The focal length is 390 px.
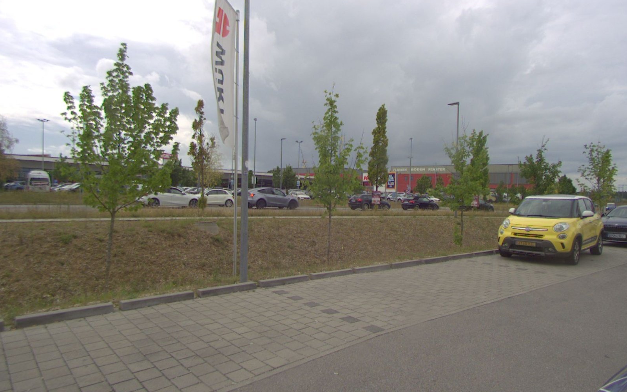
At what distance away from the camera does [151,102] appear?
28.1 ft

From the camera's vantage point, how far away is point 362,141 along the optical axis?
12947 millimetres

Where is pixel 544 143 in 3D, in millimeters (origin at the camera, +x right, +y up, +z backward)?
(12644, 2773, -21844)

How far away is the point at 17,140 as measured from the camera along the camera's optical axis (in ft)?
99.4

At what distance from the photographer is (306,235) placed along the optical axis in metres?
15.8

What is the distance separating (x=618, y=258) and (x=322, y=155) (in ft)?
28.4

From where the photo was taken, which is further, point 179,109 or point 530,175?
point 530,175

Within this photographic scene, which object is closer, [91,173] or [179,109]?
[91,173]

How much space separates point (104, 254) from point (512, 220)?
36.2 feet

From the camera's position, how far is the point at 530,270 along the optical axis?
847cm

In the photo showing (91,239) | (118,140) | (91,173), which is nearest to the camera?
(91,173)

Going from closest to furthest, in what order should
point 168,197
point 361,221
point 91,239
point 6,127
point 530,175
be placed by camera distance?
point 91,239, point 361,221, point 530,175, point 168,197, point 6,127

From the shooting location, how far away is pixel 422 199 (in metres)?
37.7

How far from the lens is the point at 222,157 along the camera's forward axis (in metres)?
41.8

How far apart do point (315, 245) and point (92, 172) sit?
9.30 m

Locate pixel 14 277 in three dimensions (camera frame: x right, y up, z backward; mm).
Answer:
(-7212, -1890, -9116)

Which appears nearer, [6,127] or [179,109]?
[179,109]

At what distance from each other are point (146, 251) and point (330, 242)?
24.4 ft

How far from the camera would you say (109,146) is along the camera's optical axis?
8.53 m

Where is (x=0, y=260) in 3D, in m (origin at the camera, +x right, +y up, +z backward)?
(-7.73, -1.54, -9.34)

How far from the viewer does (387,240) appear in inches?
725

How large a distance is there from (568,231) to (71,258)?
12602 millimetres

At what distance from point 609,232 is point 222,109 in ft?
43.4
